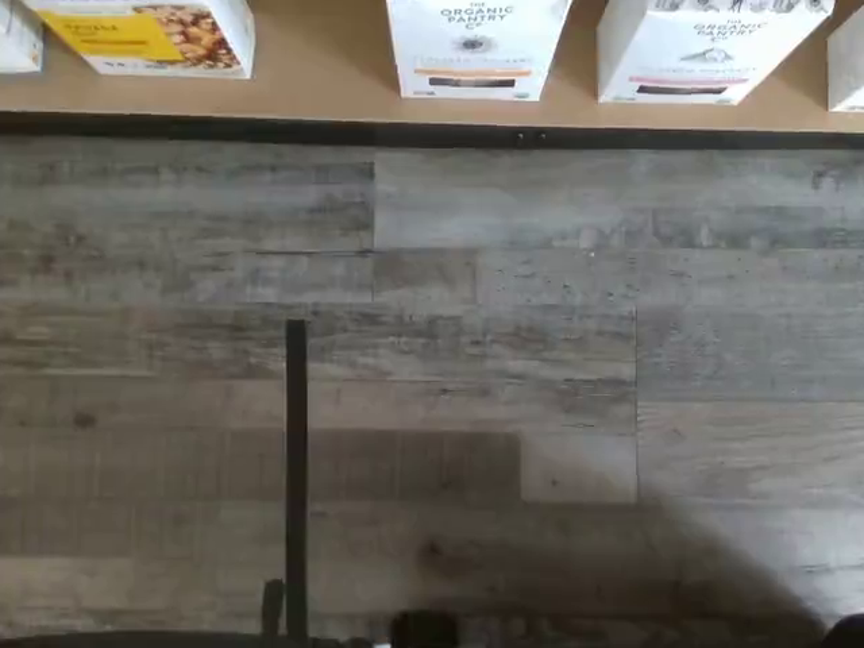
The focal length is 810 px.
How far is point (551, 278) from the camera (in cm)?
76.7
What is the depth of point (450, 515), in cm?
75.3
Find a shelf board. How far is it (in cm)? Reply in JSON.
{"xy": [326, 68], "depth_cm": 71.1}
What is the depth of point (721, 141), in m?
0.750
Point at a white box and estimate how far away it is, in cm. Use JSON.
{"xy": [667, 50], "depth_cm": 58.4}
